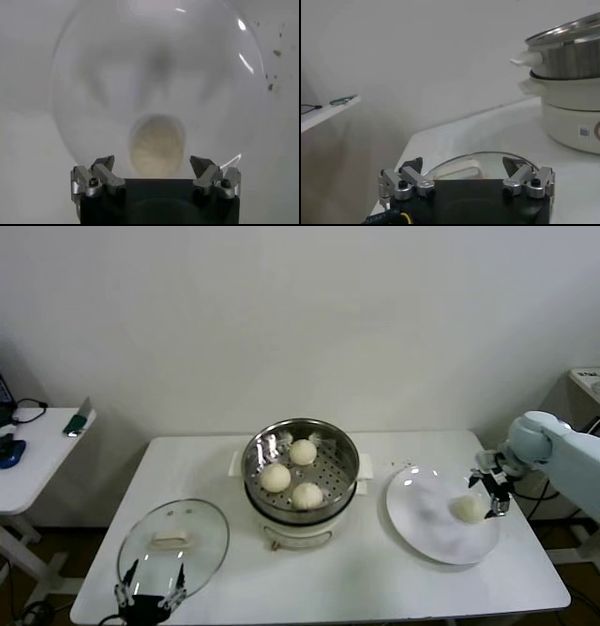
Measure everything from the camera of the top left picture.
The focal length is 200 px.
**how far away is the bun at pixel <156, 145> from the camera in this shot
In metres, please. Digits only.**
0.317

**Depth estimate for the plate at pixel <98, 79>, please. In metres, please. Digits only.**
0.291

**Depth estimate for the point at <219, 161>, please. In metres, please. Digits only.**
0.337

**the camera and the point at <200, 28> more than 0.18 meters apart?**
yes

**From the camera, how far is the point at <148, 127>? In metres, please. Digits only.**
0.312

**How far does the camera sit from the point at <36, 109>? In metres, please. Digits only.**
0.283

